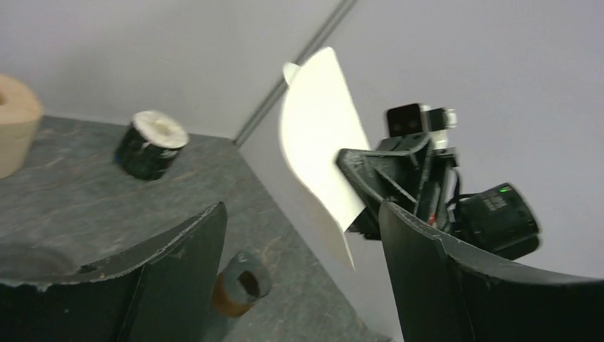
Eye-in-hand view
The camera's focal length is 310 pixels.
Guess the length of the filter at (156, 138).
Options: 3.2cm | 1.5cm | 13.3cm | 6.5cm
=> 13.3cm
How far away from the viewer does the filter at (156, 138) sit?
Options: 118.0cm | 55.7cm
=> 55.7cm
